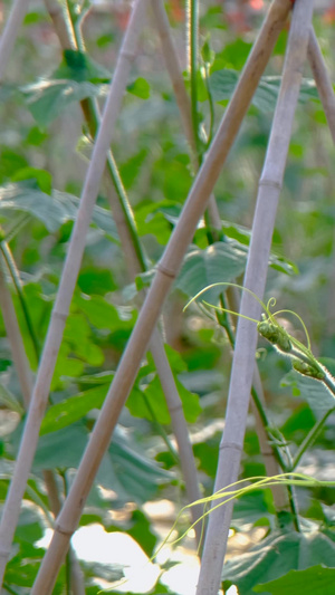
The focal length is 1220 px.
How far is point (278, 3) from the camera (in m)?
1.339
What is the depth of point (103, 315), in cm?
189.7
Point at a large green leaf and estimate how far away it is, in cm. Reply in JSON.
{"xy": [72, 87], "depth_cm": 164.2}
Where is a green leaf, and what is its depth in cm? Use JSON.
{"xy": [262, 90], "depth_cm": 167.6}
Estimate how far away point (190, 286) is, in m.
1.547
